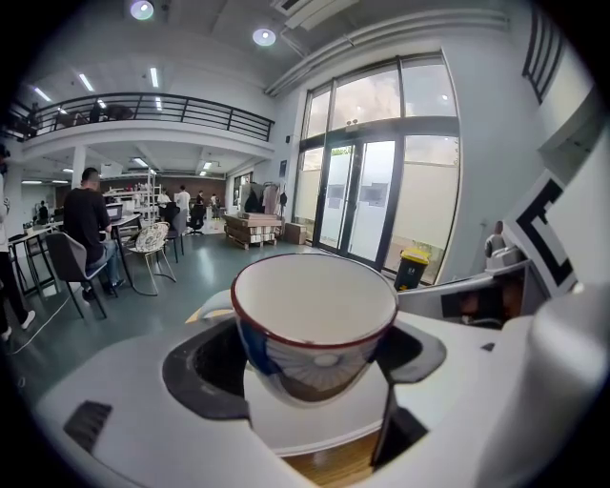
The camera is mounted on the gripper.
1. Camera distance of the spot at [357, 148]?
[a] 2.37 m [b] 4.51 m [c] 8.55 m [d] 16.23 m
[a]
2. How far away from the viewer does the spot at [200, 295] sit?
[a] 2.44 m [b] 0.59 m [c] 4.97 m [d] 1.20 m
[d]
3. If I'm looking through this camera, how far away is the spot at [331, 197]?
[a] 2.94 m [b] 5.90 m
[a]
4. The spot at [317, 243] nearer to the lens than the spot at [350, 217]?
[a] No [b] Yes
[a]
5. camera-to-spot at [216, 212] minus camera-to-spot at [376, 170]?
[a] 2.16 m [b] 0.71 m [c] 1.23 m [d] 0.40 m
[a]
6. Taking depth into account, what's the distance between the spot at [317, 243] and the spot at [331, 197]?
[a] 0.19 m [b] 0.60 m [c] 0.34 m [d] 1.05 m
[d]
